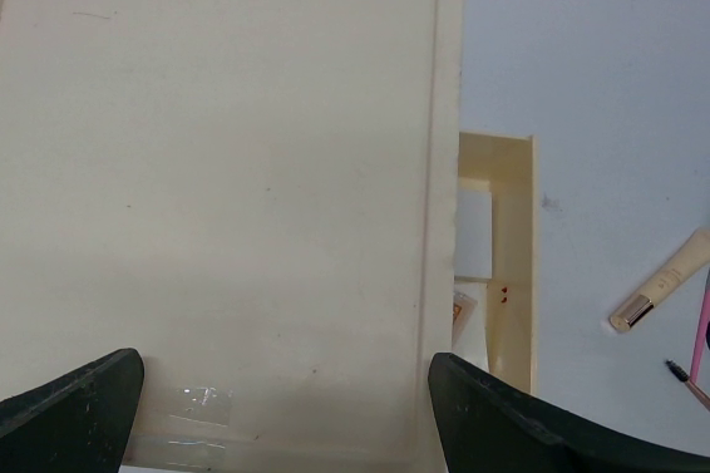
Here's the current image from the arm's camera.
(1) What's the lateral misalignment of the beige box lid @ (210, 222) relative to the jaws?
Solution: It's 2.6 centimeters to the left.
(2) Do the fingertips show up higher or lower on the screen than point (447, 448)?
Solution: In the camera image, the fingertips appear higher than point (447, 448).
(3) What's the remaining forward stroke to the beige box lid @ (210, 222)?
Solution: Looks like 4.3 centimeters.
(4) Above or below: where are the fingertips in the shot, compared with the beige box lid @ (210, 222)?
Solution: In the shot, the fingertips are below the beige box lid @ (210, 222).
